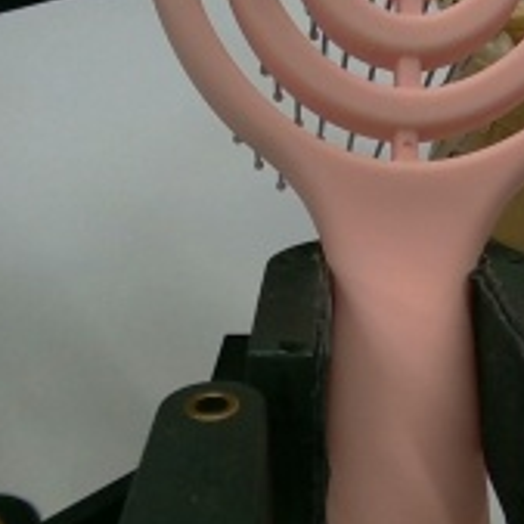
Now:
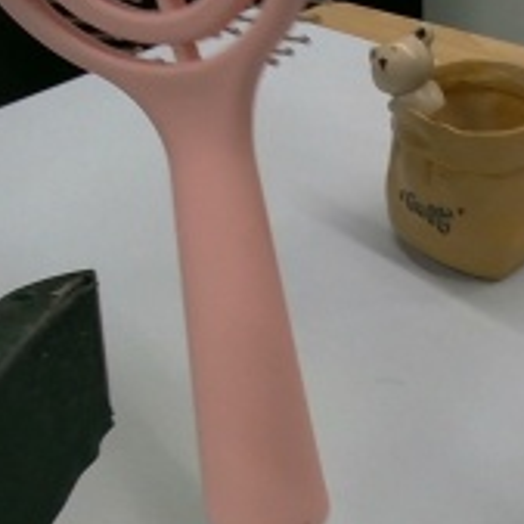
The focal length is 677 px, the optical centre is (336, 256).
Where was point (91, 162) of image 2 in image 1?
[100, 85]
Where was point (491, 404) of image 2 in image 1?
out of view
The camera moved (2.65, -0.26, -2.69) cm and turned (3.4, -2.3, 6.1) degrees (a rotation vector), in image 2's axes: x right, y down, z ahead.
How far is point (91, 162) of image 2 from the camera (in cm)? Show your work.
Match in image 1: (100, 85)
Lens distortion: small
With the camera's turn undone = (100, 85) rotated by (-3.4, 2.3, -6.1) degrees = (118, 153)
Shift in x = 118 − 91 = 27 px
Pixels from centre = 118 − 336 = -218 px
Depth = (focal length × move right − pixels from centre × move ahead) / shift = (677 × 2.65 − (-218) × (-2.69)) / 27 = (1794.05 − 586.42) / 27 = 1207.63 / 27 = 44.7 cm
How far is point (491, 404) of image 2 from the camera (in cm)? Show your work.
Match in image 1: out of view, so can't triangulate
Estimated depth ≈ 25.6 cm
